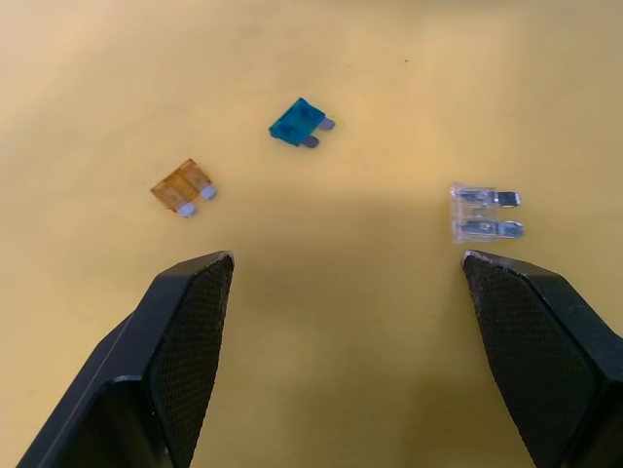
Question: Which sits further from the lens, the teal fuse at pixel (299, 121) or the surface at (386, 379)?
Answer: the teal fuse at pixel (299, 121)

Question: Which sits further from the lens, the surface at (160, 173) or the surface at (191, 452)?
Answer: the surface at (160, 173)

Question: Which sits further from the lens, the brown fuse at pixel (182, 186) or the surface at (273, 365)?
Answer: the brown fuse at pixel (182, 186)

Question: Which sits further from the lens, the surface at (368, 82) or the surface at (167, 292)?
Answer: the surface at (368, 82)

Question: Estimate the distance from the camera to the surface at (520, 336).
Answer: approximately 2.9 inches

Question: Estimate the distance that separates the brown fuse at pixel (182, 186) and the teal fuse at pixel (299, 121).
Answer: approximately 1.9 inches

Question: What distance is there between the surface at (160, 173) and the surface at (191, 452)?
Answer: approximately 4.2 inches

Question: Not the pixel distance, the real one: how far is the surface at (386, 379) from the surface at (368, 82)?
Answer: approximately 4.3 inches

